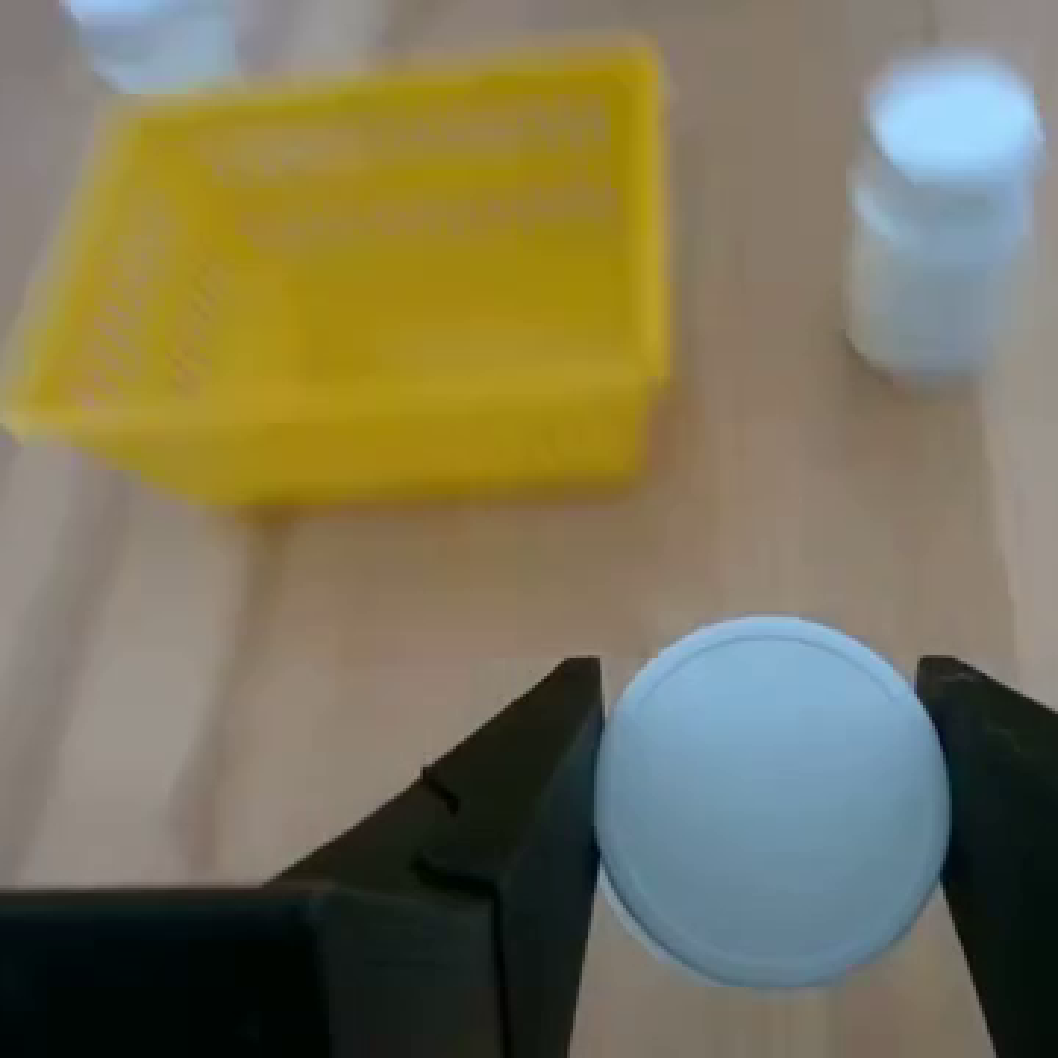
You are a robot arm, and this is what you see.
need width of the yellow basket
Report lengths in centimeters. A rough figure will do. 15 cm
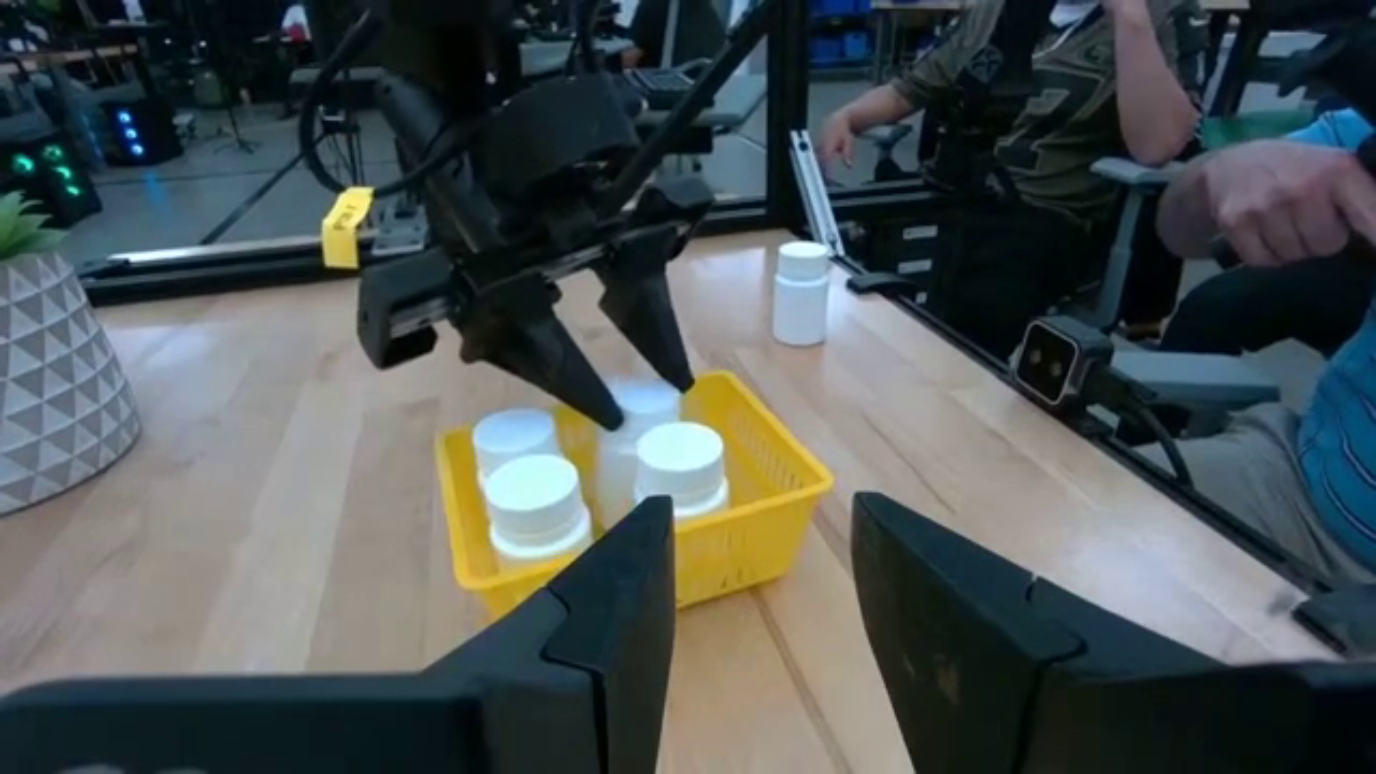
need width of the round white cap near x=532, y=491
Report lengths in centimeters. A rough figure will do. 3 cm
